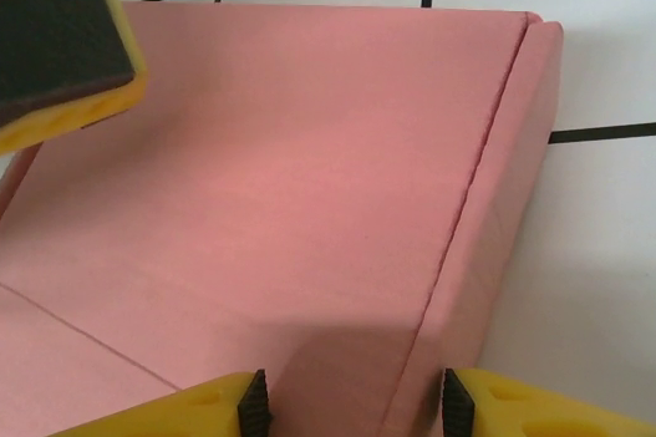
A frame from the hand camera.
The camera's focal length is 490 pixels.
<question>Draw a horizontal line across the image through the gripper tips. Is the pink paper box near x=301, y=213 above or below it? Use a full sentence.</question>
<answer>In the image, the pink paper box near x=301, y=213 is above the gripper tips.</answer>
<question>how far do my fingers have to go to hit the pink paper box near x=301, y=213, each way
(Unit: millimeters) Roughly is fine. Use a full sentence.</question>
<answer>Using the gripper's own axes, the move from the fingertips to the pink paper box is 12 millimeters to the left, 23 millimeters up and 32 millimeters forward.</answer>
